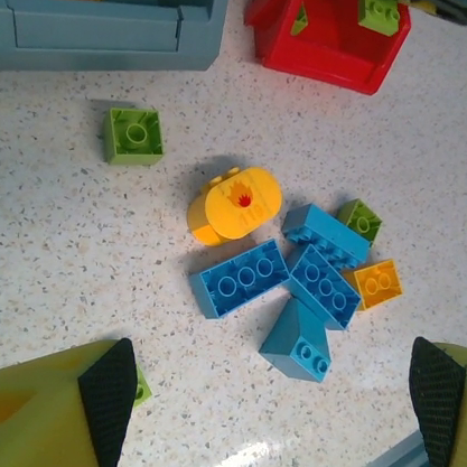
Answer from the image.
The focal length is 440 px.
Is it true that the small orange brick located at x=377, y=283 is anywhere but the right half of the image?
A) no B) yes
A
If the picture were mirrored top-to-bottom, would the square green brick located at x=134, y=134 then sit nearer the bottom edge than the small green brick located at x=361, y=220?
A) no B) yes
B
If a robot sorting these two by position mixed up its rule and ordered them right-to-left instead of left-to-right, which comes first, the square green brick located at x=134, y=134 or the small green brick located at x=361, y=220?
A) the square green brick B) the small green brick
B
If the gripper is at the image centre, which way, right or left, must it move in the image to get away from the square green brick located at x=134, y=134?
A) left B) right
B
